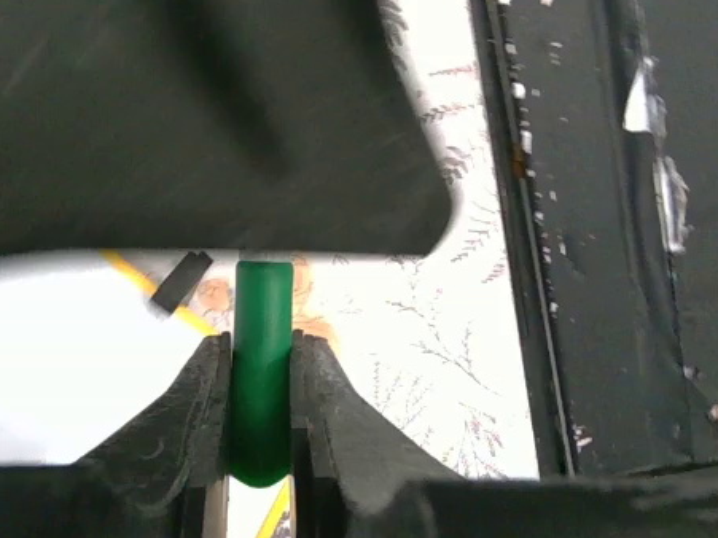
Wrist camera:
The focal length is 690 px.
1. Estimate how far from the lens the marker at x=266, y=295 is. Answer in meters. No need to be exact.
around 0.13 meters
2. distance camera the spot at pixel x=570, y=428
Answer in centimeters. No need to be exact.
around 39 centimeters
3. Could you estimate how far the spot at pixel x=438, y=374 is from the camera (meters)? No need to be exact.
around 0.38 meters
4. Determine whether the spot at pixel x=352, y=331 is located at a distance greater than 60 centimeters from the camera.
nope
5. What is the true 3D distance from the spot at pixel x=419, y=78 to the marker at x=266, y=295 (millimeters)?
around 245 millimeters
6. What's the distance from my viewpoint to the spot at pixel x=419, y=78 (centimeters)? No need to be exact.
around 35 centimeters
